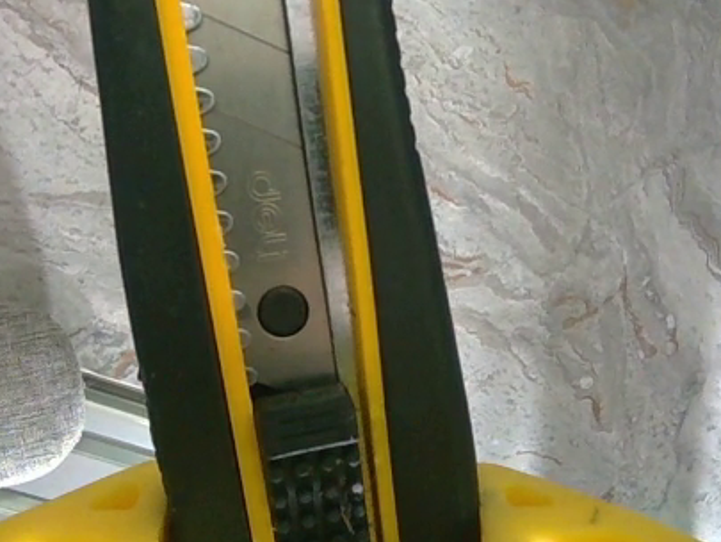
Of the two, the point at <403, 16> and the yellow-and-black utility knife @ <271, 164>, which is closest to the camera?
yellow-and-black utility knife @ <271, 164>
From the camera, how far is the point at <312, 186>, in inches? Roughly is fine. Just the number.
3
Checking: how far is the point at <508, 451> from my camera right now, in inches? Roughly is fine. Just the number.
11
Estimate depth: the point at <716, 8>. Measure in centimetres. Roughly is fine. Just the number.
26
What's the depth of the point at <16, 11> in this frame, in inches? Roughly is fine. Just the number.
8
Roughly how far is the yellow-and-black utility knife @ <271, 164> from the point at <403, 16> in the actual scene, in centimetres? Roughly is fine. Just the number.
17
